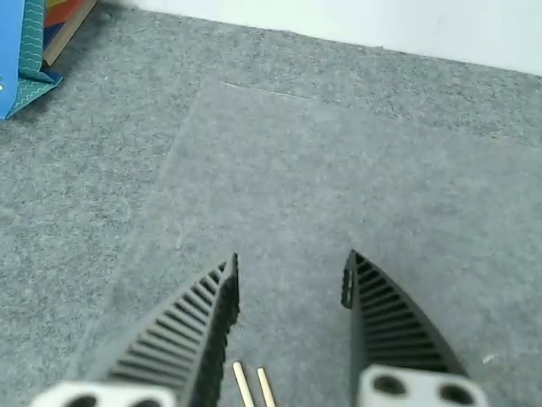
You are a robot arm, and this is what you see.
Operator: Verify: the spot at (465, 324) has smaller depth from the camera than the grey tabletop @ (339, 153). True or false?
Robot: true
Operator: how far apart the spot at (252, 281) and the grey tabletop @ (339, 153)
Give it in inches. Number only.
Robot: 6.0
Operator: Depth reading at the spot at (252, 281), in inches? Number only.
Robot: 12.2
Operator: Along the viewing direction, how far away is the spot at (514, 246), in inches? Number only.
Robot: 13.0
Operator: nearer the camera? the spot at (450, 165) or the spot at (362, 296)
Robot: spot at (362, 296)
